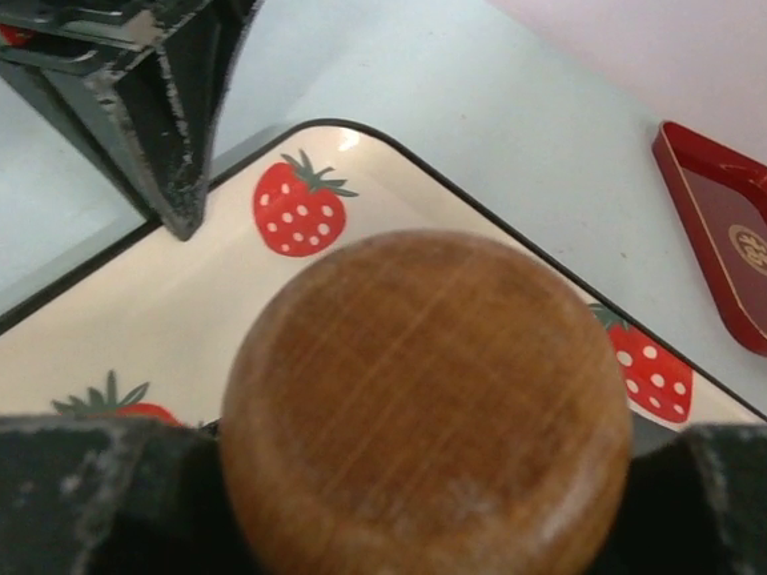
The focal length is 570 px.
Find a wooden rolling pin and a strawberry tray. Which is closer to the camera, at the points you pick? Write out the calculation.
Wooden rolling pin: at (425, 425), depth ≈ 5.8 cm
Strawberry tray: at (119, 342), depth ≈ 20.1 cm
Compare the depths: 5.8 < 20.1
Closer to the camera: wooden rolling pin
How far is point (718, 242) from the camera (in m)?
0.459
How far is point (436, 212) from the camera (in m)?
0.317
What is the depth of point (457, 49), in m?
0.463
